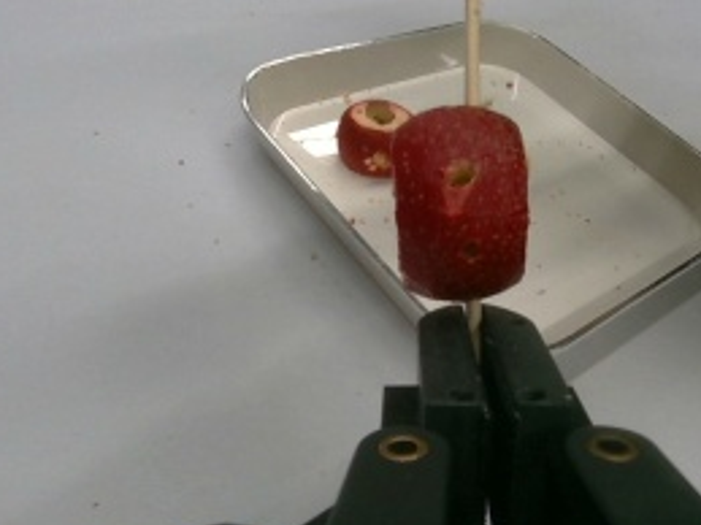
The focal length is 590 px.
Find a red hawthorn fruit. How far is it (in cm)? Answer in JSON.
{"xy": [458, 144], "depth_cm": 8.1}
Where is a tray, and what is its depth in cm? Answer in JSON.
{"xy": [637, 207], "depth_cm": 23.1}
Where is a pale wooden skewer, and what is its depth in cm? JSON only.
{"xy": [475, 312], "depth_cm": 9.7}
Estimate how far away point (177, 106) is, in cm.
22.0
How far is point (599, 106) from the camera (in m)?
0.254
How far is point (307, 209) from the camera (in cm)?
19.9
